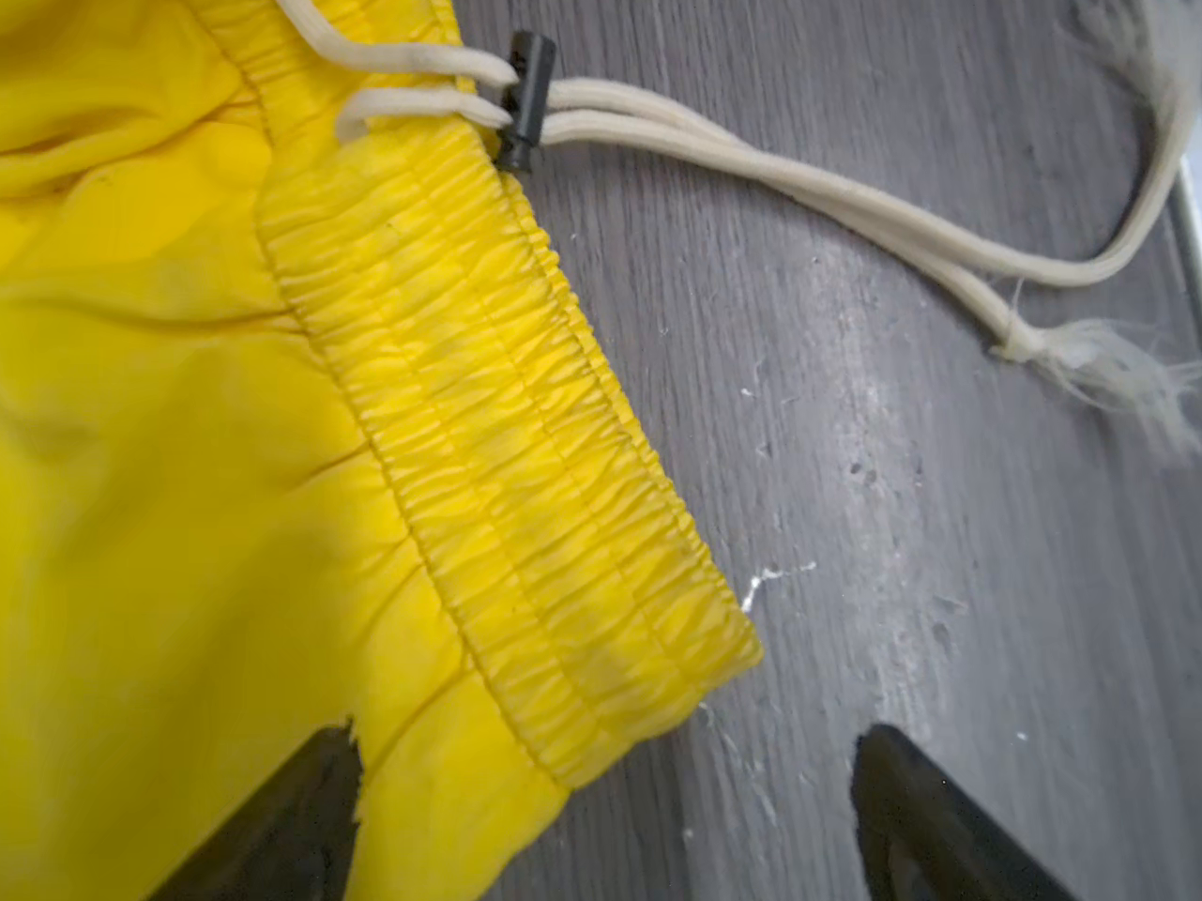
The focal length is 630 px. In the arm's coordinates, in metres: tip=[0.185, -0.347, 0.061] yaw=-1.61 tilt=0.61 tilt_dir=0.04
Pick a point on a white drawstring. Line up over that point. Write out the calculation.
White drawstring: pixel (607, 112)
Where the gripper would land: (601, 714)
Offset right in the picture ≈ 0.001 m
Offset up in the picture ≈ 0.121 m
Picture right, in the arm's axes = (cos(yaw), sin(yaw)) = (cos(-1.61), sin(-1.61)) = (-0.039, -0.999)
Picture up, in the arm's axes = (-sin(yaw), cos(yaw)) = (0.999, -0.039)
Move = offset right × picture right + offset up × picture up = 0.001 × (-0.039, -0.999) + 0.121 × (0.999, -0.039) = (0.121, -0.006) m
Goal = tip + move = (0.185, -0.347) + (0.121, -0.006) = (0.306, -0.353) m
Length of the move = √(0.121² + (-0.006)²) = 0.121 m
Lined up before moving (within 0.02 m)? 0.121 ≥ 0.02, so no
